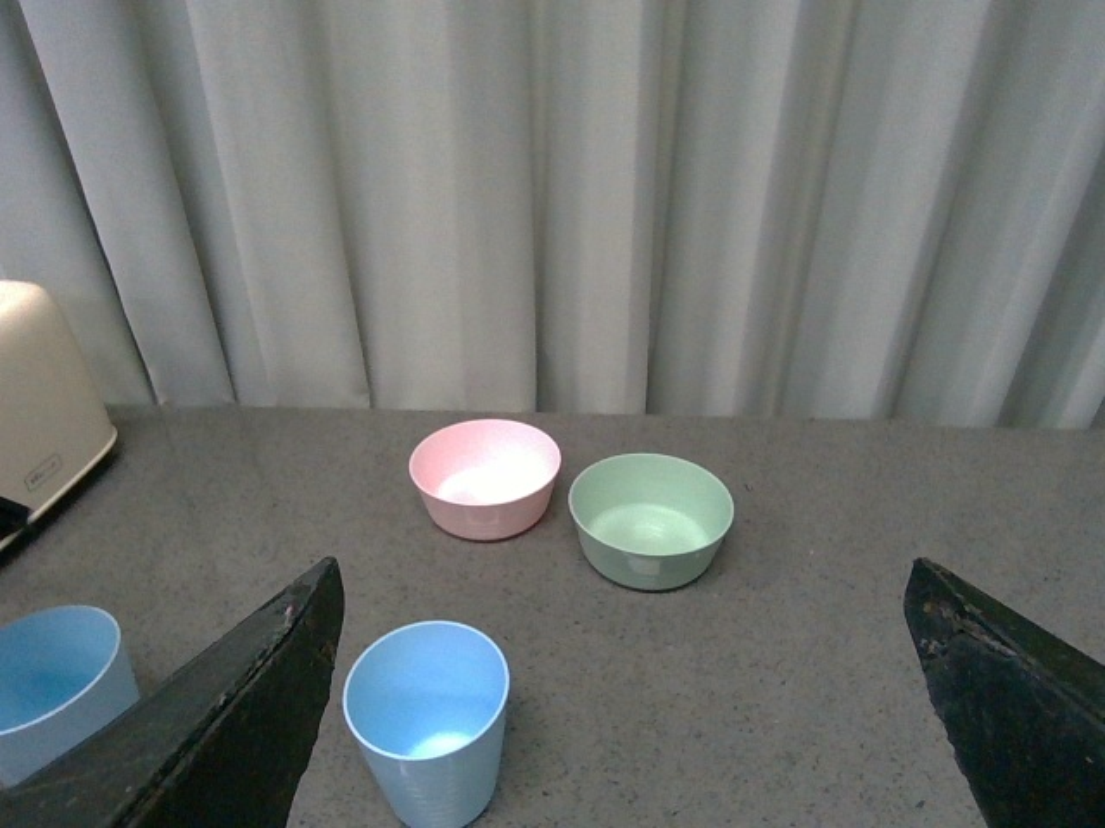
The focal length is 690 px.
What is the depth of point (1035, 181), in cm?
58.3
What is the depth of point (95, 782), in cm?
6.0
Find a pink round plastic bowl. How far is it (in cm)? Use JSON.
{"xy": [480, 473], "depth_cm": 60.1}
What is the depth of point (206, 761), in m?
0.068
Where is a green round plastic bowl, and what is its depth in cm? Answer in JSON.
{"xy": [650, 513], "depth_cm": 55.1}
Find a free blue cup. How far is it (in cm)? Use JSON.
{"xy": [423, 699], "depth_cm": 37.1}
